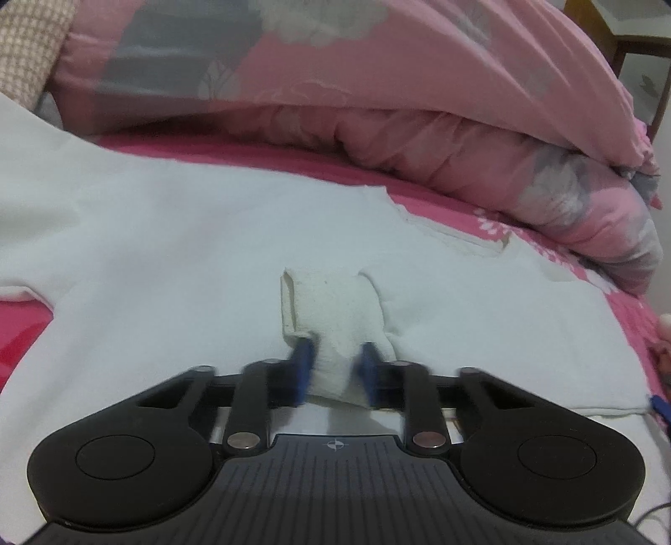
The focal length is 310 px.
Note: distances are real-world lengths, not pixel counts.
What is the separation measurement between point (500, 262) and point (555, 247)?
0.733ft

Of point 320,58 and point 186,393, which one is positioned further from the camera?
point 320,58

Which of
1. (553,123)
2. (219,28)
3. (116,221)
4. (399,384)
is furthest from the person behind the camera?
(553,123)

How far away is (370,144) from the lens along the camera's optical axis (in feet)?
1.160

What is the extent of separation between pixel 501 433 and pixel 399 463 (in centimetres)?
2.6

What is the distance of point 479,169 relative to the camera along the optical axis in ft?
1.177

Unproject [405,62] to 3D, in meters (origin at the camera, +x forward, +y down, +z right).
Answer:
(0.243, -0.203, 0.065)

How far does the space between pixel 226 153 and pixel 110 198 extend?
15.3 centimetres

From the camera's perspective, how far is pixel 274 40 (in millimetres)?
217

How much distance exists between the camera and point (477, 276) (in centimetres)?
25.5

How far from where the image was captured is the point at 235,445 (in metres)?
0.060

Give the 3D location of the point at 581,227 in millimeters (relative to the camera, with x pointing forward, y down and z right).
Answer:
(384, -78, 389)

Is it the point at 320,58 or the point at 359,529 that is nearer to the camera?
the point at 359,529

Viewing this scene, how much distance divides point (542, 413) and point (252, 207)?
21.5 cm

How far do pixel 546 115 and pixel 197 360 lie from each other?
43.0 centimetres

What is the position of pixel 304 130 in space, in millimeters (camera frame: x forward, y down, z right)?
(336, -169, -38)

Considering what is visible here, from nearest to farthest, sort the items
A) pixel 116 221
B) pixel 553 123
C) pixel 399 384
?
pixel 399 384, pixel 116 221, pixel 553 123

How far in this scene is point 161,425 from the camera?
6.0 centimetres

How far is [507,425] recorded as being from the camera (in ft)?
0.204

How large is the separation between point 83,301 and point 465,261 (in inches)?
11.34

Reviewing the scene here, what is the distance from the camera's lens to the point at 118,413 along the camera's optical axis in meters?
0.060

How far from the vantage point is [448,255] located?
0.876 feet

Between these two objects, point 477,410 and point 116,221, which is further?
point 116,221
